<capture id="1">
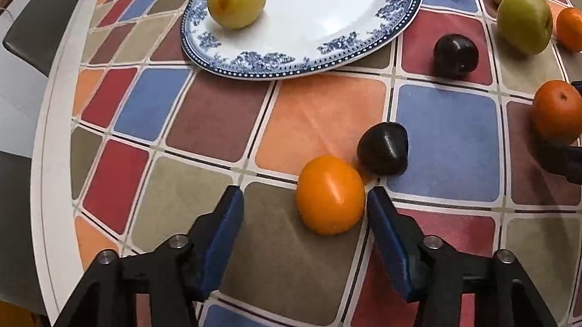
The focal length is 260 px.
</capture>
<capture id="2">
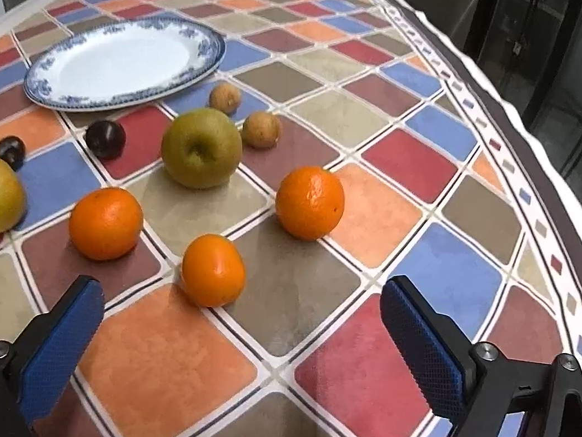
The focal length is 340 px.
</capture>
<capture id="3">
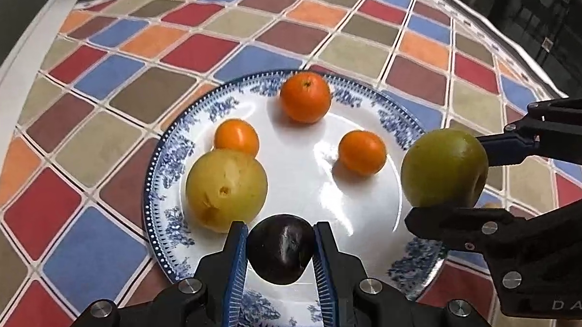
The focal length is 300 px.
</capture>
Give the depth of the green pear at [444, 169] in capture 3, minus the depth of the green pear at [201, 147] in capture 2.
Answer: -7.3cm.
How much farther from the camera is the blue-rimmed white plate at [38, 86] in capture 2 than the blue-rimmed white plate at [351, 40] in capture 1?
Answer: 12.3cm.
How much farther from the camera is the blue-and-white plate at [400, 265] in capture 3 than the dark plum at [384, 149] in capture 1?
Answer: 4.8cm.
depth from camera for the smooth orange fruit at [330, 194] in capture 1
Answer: 10.9cm.
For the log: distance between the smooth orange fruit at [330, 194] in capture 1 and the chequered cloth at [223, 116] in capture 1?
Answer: 9.7cm.
